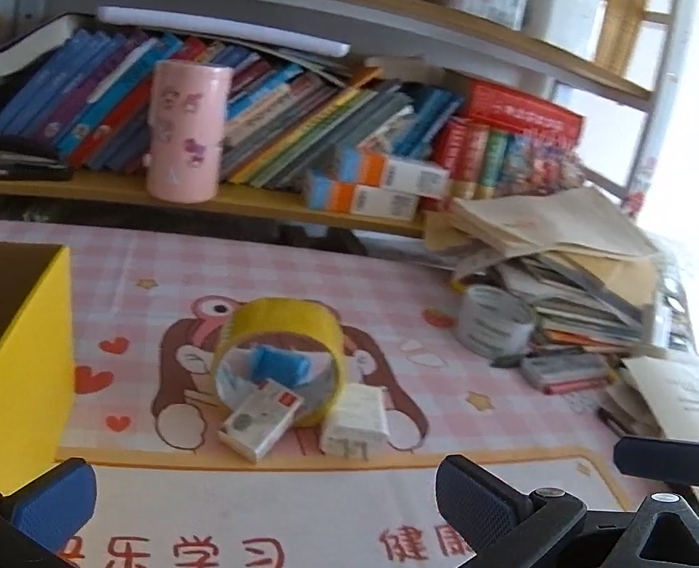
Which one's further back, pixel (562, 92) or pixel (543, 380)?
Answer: pixel (562, 92)
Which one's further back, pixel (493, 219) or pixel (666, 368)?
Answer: pixel (493, 219)
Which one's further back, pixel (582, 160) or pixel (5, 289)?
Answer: pixel (582, 160)
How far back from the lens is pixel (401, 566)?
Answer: approx. 27.5 cm
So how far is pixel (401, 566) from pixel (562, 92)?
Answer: approx. 91.9 cm
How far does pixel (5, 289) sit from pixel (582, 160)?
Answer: approx. 86.9 cm
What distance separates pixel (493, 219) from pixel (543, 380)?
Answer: approx. 21.5 cm
